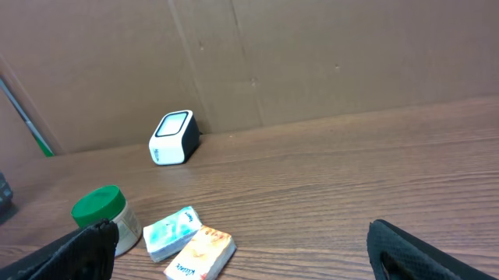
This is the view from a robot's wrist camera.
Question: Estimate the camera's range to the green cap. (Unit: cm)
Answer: 34.2 centimeters

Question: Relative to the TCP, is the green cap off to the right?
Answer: No

